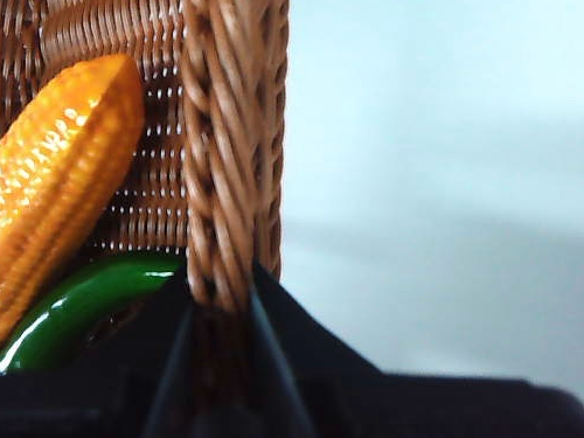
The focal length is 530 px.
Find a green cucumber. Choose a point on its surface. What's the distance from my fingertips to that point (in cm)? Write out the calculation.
Where the fingertips would meet: pixel (220, 271), depth ≈ 13.4 cm
Green cucumber: pixel (77, 313), depth ≈ 17.8 cm
Forward = object depth - fingertip depth = 17.8 - 13.4 = 4.4 cm
Right of the fingertips ≈ -4.8 cm
Down from the fingertips ≈ 2.2 cm
Straight-line distance = √(forward² + right² + down²) = √(4.4² + (-4.8)² + 2.2²) = 6.9 cm
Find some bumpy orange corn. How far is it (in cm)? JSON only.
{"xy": [30, 200], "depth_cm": 17.0}
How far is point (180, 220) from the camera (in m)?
0.191
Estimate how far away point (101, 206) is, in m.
0.184
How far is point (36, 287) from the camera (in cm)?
18.8
